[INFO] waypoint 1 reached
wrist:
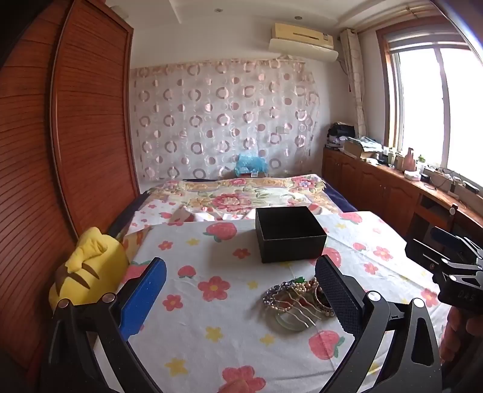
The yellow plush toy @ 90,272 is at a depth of 0.40 metres.
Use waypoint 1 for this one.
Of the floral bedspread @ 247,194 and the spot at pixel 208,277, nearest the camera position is the spot at pixel 208,277.
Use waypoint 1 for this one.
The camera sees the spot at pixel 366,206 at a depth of 1.50 metres.
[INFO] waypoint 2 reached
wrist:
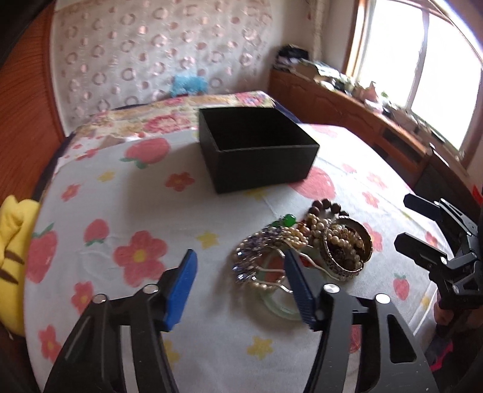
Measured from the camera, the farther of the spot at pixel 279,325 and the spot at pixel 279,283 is the spot at pixel 279,283.
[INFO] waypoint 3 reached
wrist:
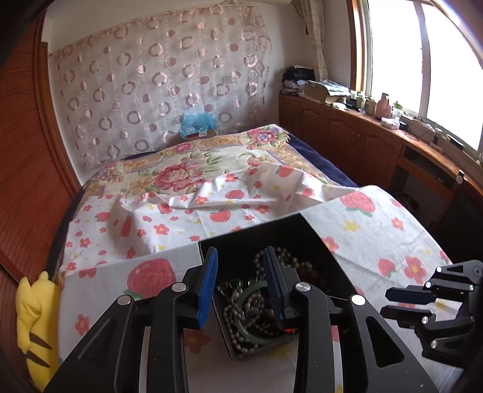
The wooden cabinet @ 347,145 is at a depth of 1.28 metres.
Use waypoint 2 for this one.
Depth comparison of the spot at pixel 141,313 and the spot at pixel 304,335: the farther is the spot at pixel 304,335.
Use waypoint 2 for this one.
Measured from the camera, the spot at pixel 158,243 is 0.16 metres away.
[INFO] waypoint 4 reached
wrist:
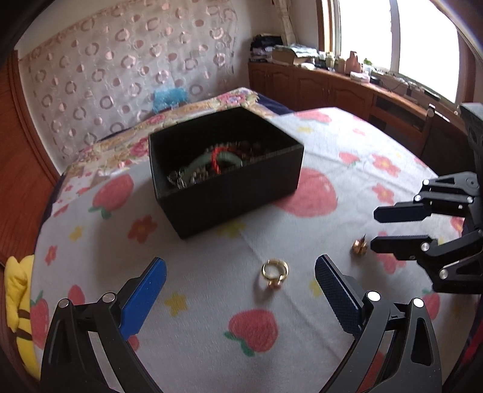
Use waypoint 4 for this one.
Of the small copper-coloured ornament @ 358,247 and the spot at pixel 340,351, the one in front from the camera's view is the spot at pixel 340,351.
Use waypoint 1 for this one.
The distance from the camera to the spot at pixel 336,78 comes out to 1.82 metres.
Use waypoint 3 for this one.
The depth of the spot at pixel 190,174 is 0.96 metres.
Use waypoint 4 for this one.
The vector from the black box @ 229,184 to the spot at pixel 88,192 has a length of 0.26 metres.
